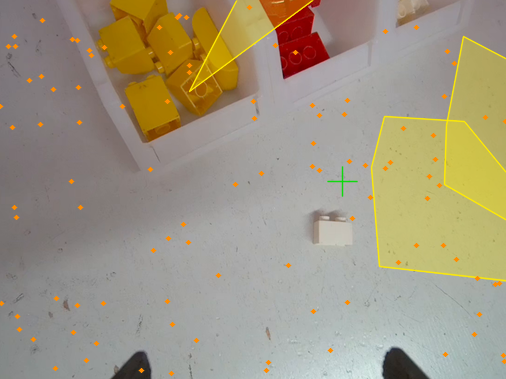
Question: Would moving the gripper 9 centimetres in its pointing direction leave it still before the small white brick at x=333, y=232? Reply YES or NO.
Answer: YES

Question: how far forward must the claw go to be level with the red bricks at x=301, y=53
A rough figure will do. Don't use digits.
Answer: twenty-seven centimetres

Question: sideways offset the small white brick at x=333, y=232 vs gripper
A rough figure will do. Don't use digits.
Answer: seven centimetres to the right

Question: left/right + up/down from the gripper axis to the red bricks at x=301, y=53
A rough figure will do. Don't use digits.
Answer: four centimetres to the right, seven centimetres up

